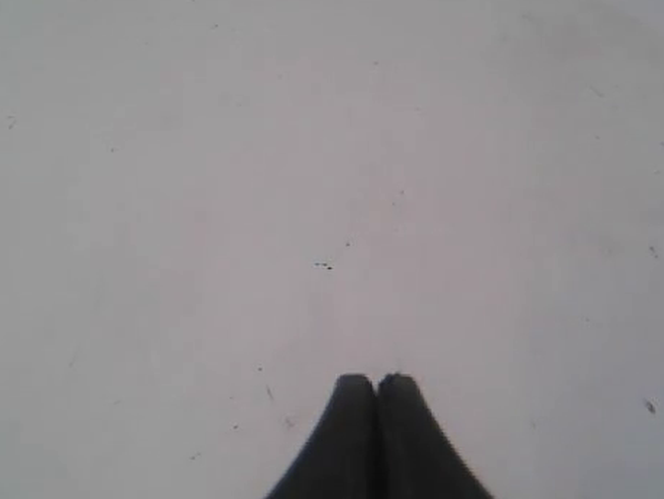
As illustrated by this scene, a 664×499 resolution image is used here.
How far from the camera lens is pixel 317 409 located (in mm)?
281

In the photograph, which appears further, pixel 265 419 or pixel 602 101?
pixel 602 101

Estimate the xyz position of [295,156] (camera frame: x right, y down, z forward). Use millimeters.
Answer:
(-20, -50, 386)

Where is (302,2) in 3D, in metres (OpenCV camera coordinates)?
(-0.021, -0.176, 0.511)

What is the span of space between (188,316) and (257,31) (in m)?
0.247

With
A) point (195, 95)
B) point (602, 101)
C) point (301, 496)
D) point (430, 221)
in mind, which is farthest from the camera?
point (195, 95)

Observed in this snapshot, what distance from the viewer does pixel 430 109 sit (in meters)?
0.395

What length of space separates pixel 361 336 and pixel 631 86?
8.22 inches

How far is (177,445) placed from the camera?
28.3 centimetres

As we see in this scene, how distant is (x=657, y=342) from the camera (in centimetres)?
27.3

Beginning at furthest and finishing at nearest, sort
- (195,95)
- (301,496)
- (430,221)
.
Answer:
1. (195,95)
2. (430,221)
3. (301,496)

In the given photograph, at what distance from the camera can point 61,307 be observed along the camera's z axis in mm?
341

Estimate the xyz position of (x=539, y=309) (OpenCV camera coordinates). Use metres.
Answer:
(0.086, 0.025, 0.292)

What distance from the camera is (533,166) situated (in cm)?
34.9

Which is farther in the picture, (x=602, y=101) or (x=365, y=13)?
(x=365, y=13)

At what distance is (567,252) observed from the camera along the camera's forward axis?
1.014 feet

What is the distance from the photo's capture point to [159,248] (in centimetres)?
35.7

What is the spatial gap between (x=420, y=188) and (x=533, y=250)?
0.068 meters

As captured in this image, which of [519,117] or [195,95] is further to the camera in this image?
[195,95]

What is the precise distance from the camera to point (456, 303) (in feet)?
0.988

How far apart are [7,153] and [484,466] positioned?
33.4cm

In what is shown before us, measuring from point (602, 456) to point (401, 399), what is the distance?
173 millimetres

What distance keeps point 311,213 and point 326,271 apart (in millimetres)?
40
